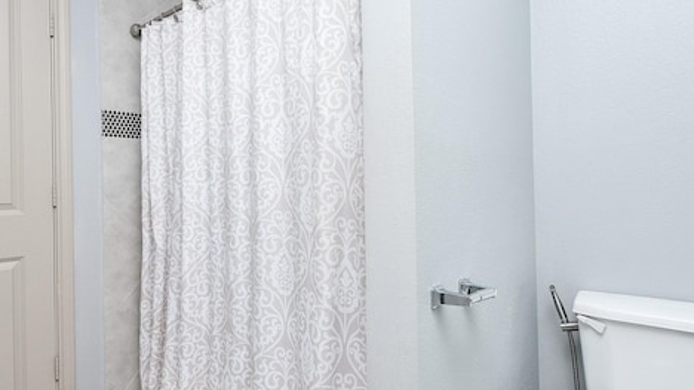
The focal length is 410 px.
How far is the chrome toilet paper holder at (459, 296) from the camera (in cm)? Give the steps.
Edge pixels: (430, 295), (496, 290)
True span ≈ 16.1 cm
Span in the image = √((496 - 430)² + (295 - 290)²) = 66 px
Depth = focal length × true span / span in the image = 410 × 16.1 / 66 = 100.0 cm
